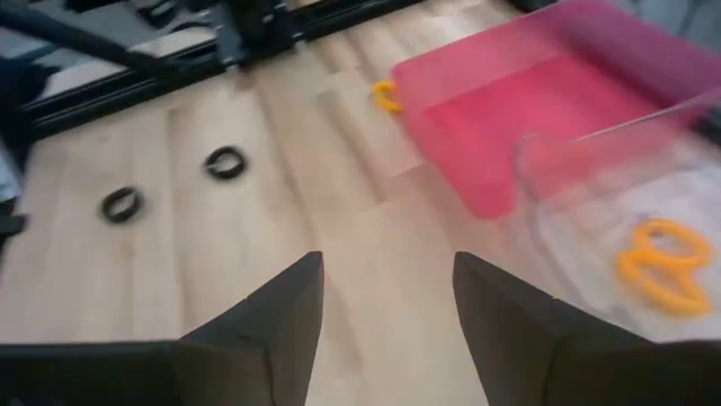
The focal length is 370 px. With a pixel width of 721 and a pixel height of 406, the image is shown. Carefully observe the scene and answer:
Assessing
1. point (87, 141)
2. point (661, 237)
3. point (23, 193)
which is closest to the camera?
point (661, 237)

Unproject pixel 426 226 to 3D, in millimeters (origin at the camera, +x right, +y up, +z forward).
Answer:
(65, -19, 343)

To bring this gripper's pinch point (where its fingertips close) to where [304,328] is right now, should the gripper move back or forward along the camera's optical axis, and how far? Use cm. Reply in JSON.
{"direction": "back", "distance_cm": 3.0}

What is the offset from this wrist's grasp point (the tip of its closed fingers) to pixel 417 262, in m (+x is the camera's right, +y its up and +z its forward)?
(0.043, -0.032, 0.215)

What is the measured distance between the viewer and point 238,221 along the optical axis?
0.381 metres

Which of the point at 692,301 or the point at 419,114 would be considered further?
the point at 419,114

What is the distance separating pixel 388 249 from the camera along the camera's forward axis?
33.6cm

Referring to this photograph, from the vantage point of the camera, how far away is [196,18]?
2.068ft

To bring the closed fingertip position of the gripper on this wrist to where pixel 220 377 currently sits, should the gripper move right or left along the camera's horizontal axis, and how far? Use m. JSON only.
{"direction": "left", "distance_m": 0.026}

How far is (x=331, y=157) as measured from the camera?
1.353 feet

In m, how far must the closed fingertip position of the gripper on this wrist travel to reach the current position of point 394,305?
0.207

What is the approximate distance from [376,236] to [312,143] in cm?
15.0

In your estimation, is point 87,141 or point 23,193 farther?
point 87,141

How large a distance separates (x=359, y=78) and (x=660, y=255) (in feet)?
1.229

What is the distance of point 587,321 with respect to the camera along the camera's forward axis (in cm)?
6.5

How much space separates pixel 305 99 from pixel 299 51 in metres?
0.117

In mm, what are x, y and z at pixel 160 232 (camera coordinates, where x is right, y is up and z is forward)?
(-211, -29, 389)

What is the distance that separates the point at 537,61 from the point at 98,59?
22.50 inches

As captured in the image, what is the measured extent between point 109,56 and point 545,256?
58.1 centimetres

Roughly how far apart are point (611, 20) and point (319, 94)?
340 mm

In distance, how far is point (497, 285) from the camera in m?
0.082

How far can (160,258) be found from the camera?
1.211ft

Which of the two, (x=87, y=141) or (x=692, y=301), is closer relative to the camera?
(x=692, y=301)

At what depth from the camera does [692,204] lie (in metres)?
0.314

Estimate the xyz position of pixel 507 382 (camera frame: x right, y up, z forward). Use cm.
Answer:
(3.2, -3.8, 7.7)

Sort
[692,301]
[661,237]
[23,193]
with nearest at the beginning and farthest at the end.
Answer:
[692,301], [661,237], [23,193]

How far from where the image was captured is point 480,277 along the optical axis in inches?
3.42
